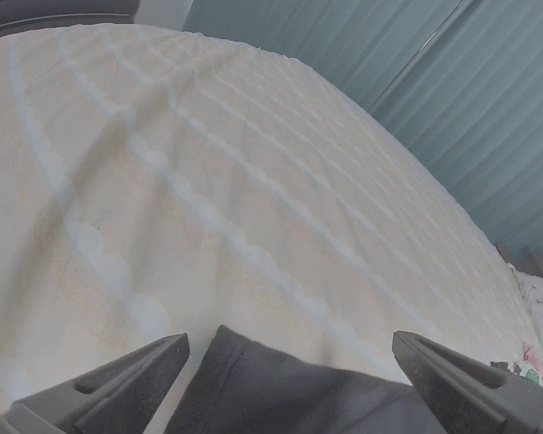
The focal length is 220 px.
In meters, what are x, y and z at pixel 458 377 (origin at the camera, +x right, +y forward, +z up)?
(0.056, 0.043, -0.048)

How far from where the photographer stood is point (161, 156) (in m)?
0.173

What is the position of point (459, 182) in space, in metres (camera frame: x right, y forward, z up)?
(1.196, 1.136, 0.236)

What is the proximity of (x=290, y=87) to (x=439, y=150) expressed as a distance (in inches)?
45.68

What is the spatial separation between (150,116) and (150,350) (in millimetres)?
205

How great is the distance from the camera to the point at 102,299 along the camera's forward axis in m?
0.094

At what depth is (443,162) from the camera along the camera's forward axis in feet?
3.752

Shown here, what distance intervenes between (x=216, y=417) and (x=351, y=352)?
0.105 m

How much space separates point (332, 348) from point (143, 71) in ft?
1.265

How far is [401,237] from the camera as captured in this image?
0.288 metres

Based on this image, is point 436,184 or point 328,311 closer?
point 328,311

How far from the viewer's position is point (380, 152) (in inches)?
21.06

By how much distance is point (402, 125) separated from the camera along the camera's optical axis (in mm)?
1187

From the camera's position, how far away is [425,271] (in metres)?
0.265

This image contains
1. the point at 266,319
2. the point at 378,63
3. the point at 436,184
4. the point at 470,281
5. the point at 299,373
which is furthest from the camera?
the point at 378,63

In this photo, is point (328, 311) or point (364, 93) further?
point (364, 93)

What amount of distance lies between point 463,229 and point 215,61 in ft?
2.804

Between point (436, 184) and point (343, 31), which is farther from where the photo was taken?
point (343, 31)

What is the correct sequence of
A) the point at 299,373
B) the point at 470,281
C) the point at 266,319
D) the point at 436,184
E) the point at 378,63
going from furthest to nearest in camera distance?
the point at 378,63 → the point at 436,184 → the point at 470,281 → the point at 266,319 → the point at 299,373

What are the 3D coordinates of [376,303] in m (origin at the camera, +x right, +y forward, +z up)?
(0.096, 0.182, -0.080)

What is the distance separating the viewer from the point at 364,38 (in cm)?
107.9

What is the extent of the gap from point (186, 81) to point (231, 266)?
0.895ft

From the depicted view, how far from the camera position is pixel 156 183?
0.505ft
